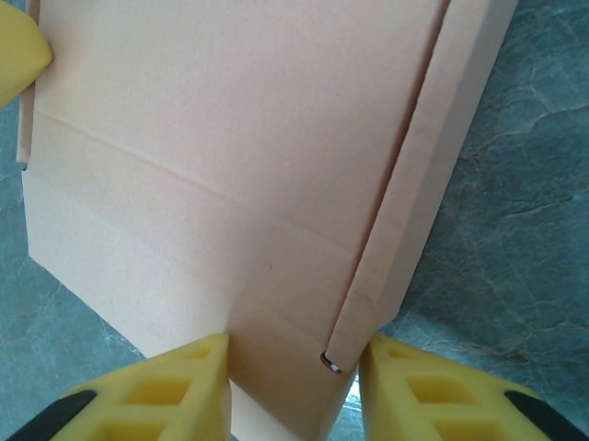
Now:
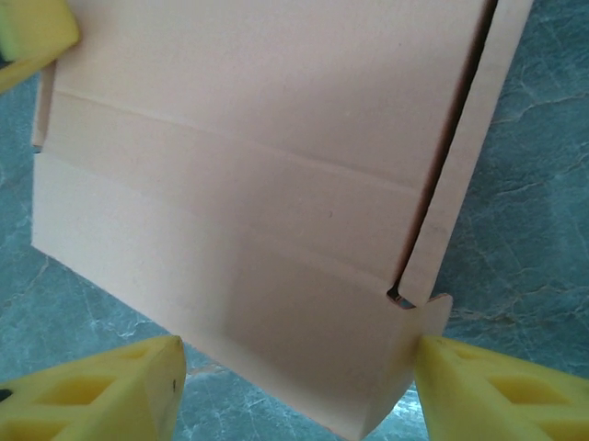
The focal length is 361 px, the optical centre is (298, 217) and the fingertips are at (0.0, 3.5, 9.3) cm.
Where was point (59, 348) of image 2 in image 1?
[80, 360]
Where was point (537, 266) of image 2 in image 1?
[553, 299]
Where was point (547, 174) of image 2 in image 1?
[563, 194]
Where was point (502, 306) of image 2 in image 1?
[514, 342]
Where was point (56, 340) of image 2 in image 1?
[77, 352]
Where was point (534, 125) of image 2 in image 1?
[547, 137]
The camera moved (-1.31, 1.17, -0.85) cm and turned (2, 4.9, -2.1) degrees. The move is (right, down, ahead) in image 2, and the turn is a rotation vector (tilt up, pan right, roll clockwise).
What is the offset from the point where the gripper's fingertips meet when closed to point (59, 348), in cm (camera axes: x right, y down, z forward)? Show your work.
Same point in image 1: (80, 360)
Lens distortion: small
Corrected for the turn = (80, 360) rotated by (-2, -4.9, 2.1) degrees = (26, 375)
Shift in x = 26 - 59 = -33 px
Pixels from centre = 26 - 298 = -272 px
Depth = (focal length * move right - pixels from centre * move ahead) / shift = (361 * (-1.31) - (-272) * (-0.85)) / (-33) = (-472.91 - 231.2) / (-33) = -704.11 / (-33) = 21.3 cm
Right of the camera ~ -14.3 cm
Down from the camera ~ 7.9 cm
From the fingertips = (right, down, depth) - fingertips = (-14.3, 7.9, 21.3) - (0.0, 3.5, 9.3) = (-14.3, 4.4, 12.0) cm
Is that point where the fingertips would close? no
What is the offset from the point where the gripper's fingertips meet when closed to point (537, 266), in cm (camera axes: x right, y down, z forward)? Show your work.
Same point in image 1: (553, 299)
Lens distortion: small
Corrected for the turn = (553, 299) rotated by (-2, -4.9, 2.1) degrees = (508, 316)
Shift in y = 316 - 266 = 50 px
Pixels from centre = 316 - 217 = 99 px
Depth = (focal length * move down - pixels from centre * move ahead) / shift = (361 * 1.17 - 99 * (-0.85)) / 50 = (422.37 - (-84.15)) / 50 = 506.52 / 50 = 10.1 cm
Right of the camera = (x - centre x) * depth / focal length = (537 - 298) * 10.1 / 361 = 6.7 cm
Down from the camera = (y - centre y) * depth / focal length = (266 - 217) * 10.1 / 361 = 1.4 cm
From the fingertips = (right, down, depth) - fingertips = (6.7, 1.4, 10.1) - (0.0, 3.5, 9.3) = (6.7, -2.1, 0.8) cm
Is that point where the fingertips would close? no
